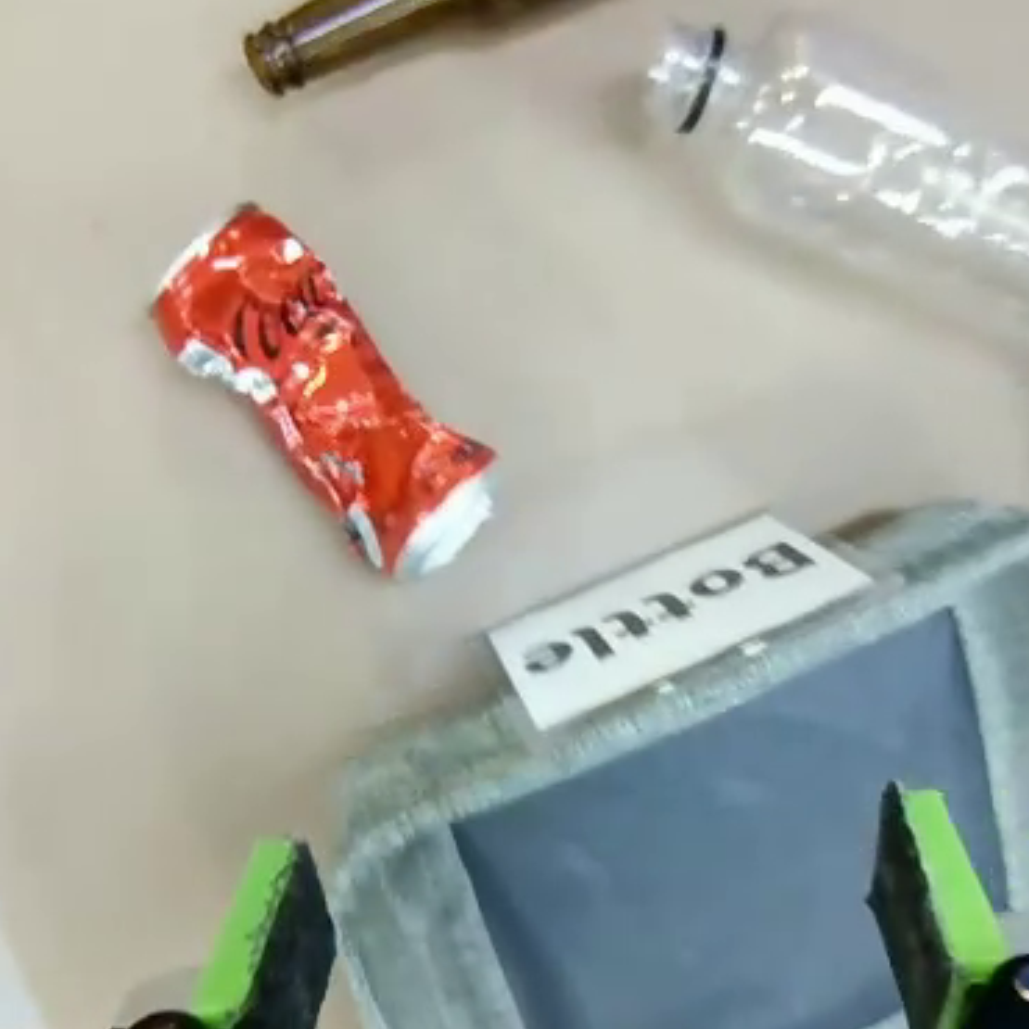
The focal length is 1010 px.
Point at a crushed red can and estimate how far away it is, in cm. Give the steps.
Location: (257, 318)
Endpoints: (188, 247), (466, 539)
Span in the image = sqrt((466 - 188)^2 + (539 - 247)^2) = 403 px
Real span: about 12.7 cm
Distance = focal length * real span / span in the image = 1010 * 12.7 / 403 = 31.8 cm
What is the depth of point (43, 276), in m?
0.335
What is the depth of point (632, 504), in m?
0.349
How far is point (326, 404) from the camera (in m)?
0.312
